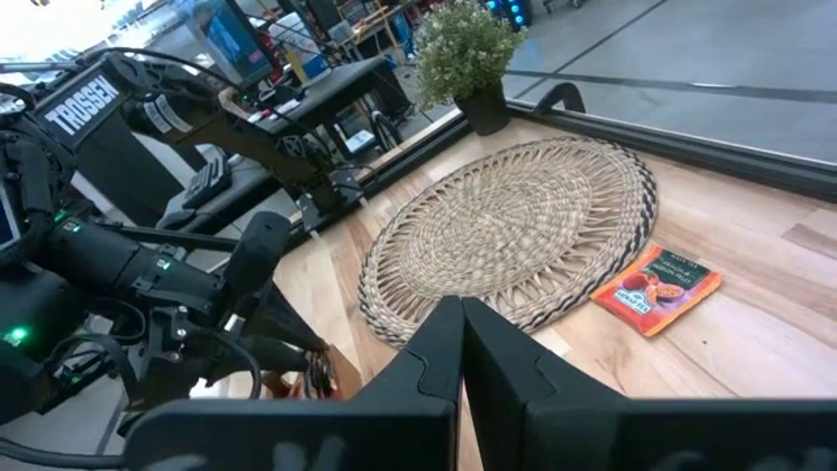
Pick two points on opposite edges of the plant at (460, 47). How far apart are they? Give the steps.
Physical size ≈ 17.5 cm
Opposite edges: (416, 57), (524, 35)
Apparent size = √((524 − 416)² + (57 − 35)²) = 110 px
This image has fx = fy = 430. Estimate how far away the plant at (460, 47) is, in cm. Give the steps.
Distance = focal length × physical size / apparent size = 430 × 17.5 / 110 = 68.4 cm
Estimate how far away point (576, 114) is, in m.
0.63
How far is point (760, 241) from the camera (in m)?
0.33
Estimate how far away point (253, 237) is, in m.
0.29
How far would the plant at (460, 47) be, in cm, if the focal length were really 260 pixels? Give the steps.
Distance = focal length × physical size / apparent size = 260 × 17.5 / 110 = 41.4 cm
